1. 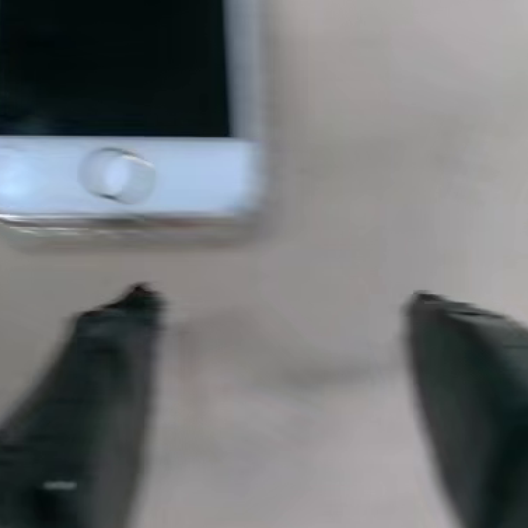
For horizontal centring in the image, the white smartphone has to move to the right.
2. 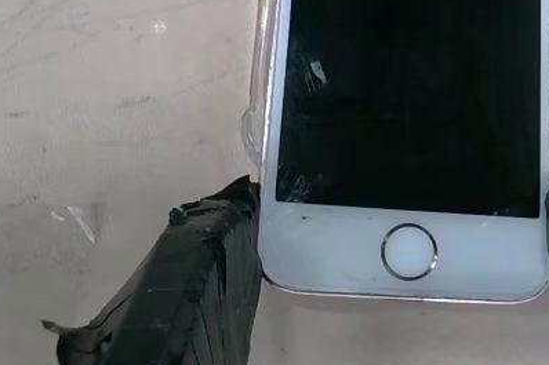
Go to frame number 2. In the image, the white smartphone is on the right.
